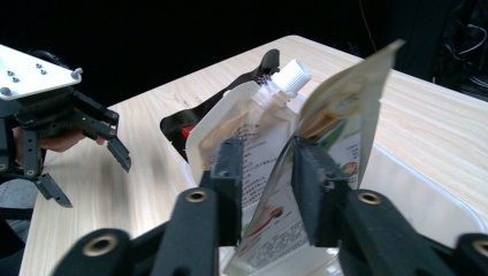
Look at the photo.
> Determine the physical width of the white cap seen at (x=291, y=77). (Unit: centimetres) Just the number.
1.9
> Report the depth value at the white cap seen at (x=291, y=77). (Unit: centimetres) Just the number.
15.8
